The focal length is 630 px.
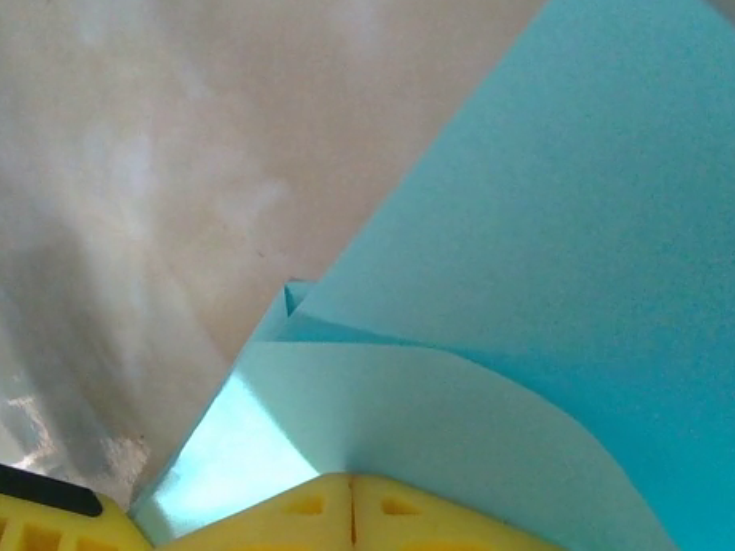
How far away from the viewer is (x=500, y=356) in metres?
0.072

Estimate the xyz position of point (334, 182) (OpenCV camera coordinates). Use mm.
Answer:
(-4, -12, 81)

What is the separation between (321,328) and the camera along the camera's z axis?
0.089 m

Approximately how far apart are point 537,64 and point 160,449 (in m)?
0.108

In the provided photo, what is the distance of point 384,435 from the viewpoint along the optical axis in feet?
0.283

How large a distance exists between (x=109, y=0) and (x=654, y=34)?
0.278 feet

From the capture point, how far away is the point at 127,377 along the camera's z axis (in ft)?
0.429

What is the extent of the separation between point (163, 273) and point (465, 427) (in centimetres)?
6.2

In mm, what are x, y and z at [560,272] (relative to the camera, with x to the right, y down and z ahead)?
(20, 0, 65)

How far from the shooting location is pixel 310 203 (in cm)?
8.5

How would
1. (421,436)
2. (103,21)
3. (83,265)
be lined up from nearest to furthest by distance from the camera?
(421,436), (103,21), (83,265)

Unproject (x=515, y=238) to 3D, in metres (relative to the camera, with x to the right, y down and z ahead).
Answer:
(0.016, -0.004, 0.067)

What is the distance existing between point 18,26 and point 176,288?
0.063 m

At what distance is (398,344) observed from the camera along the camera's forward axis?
0.081 m

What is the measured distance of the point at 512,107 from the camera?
0.209 feet

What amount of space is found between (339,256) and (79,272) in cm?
7.5

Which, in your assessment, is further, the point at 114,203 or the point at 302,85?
the point at 114,203

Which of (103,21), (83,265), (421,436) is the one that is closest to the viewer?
(421,436)

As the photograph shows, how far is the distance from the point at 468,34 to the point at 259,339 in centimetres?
5.5

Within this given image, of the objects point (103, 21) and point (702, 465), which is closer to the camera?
point (702, 465)

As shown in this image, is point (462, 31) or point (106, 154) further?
point (106, 154)

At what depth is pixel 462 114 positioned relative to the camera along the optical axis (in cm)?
6.7

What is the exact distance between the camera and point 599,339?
0.064 m
